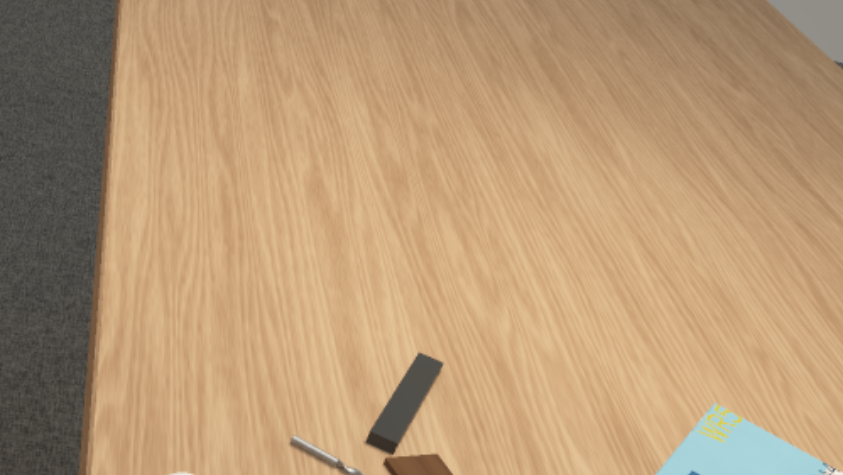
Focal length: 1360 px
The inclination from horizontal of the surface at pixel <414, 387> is 1 deg.
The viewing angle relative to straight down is 65 deg.
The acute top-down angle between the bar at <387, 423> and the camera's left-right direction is 74 deg.
